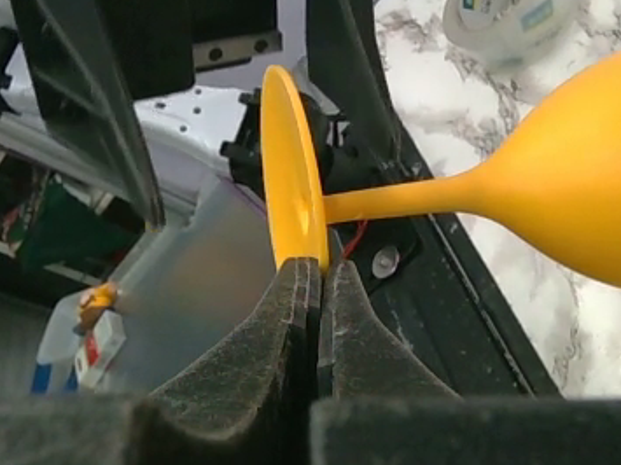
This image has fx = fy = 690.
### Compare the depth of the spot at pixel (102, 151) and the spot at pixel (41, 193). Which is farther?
the spot at pixel (41, 193)

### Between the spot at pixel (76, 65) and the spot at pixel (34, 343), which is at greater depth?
the spot at pixel (34, 343)

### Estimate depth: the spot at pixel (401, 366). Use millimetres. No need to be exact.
85 millimeters

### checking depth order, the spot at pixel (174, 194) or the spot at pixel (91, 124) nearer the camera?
the spot at pixel (91, 124)

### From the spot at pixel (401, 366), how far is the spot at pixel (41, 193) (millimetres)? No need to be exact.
2613 millimeters

